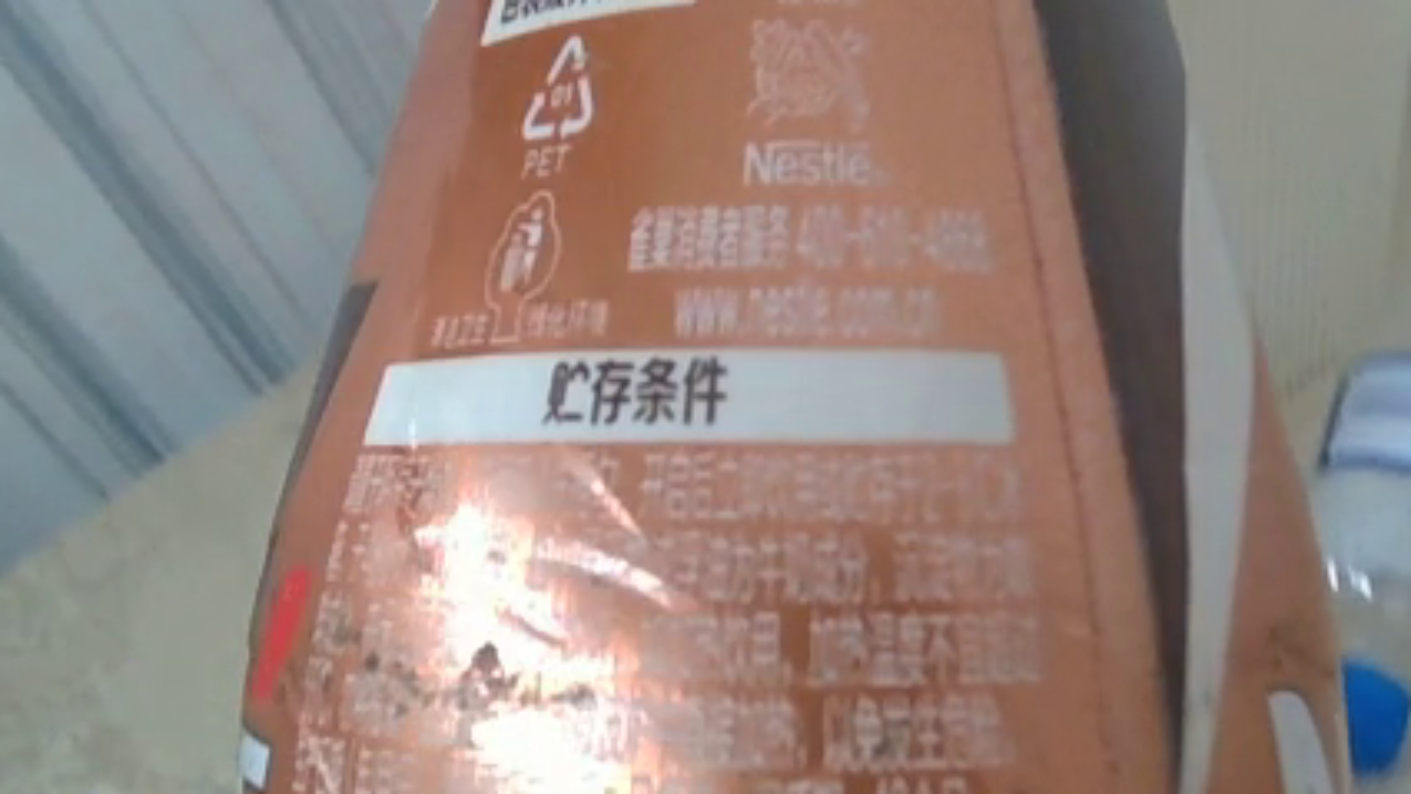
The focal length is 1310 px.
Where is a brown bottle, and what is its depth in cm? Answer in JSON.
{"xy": [791, 533], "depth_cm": 5.2}
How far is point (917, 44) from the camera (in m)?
0.059
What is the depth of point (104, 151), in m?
0.618
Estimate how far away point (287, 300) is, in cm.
70.3
